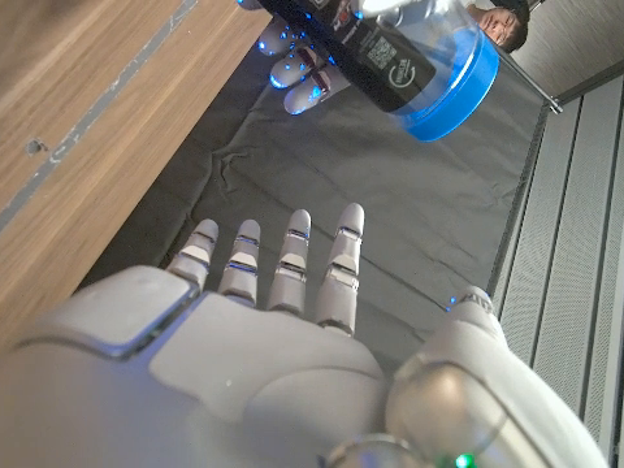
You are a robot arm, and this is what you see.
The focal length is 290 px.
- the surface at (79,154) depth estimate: 292 millimetres
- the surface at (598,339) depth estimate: 1110 millimetres
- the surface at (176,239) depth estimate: 527 millimetres
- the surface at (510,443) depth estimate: 47 millimetres
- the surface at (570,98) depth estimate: 1786 millimetres
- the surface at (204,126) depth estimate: 576 millimetres
